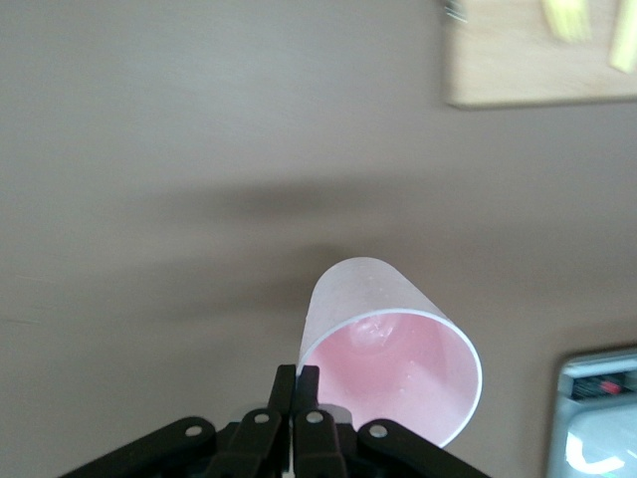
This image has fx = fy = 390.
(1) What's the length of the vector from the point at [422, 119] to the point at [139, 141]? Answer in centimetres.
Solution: 22.1 cm.
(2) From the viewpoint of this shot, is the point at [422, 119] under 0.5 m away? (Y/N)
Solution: Y.
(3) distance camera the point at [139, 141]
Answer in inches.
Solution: 11.4 in.
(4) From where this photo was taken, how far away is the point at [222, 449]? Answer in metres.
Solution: 0.110 m.
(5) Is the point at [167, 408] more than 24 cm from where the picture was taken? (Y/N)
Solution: Y.
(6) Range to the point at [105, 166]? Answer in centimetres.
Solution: 29.1 cm.
